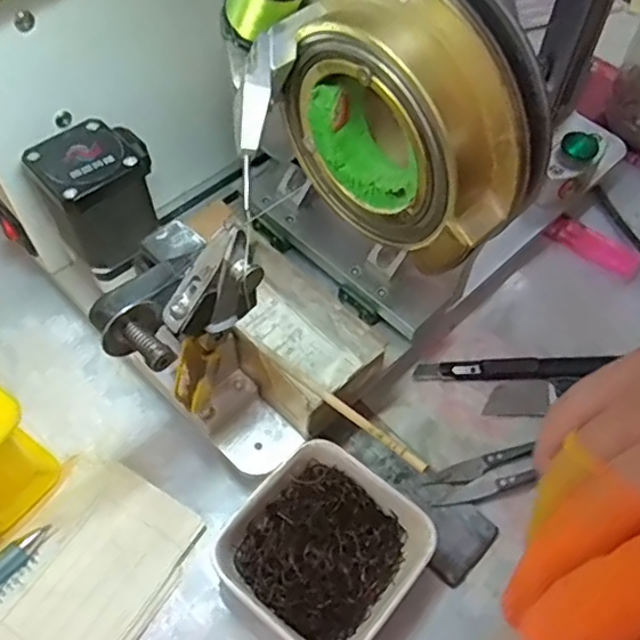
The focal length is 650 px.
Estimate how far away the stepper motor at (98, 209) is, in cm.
32.0
